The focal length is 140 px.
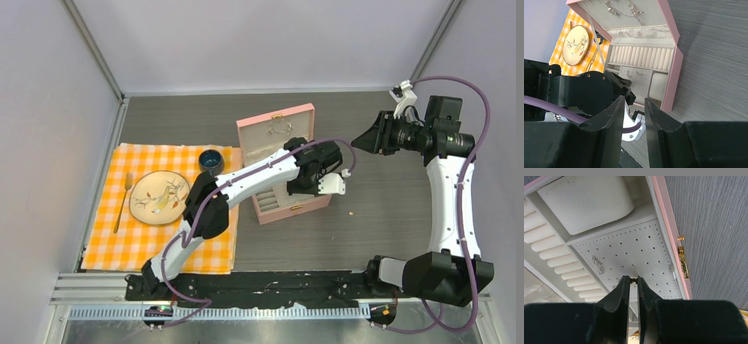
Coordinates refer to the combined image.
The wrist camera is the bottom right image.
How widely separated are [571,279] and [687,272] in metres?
0.158

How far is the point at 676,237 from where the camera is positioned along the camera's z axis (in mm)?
146

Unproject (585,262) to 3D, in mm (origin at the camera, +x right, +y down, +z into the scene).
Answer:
(-59, 2, 158)

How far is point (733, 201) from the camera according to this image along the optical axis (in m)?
0.154

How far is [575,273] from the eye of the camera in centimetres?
18.7

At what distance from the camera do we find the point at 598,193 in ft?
0.331

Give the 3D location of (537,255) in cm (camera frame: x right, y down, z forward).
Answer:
(-12.4, -0.6, 17.1)

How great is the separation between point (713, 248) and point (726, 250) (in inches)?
0.69

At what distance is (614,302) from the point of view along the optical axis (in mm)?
75

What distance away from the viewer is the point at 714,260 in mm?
213

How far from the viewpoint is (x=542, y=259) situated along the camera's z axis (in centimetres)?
17.5

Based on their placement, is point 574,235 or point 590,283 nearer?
point 574,235

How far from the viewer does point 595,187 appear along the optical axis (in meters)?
0.098

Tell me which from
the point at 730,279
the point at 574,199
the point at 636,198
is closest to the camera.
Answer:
the point at 574,199

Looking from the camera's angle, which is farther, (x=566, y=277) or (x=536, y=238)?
(x=566, y=277)

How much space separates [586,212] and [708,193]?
134 millimetres

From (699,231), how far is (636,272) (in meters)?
0.107
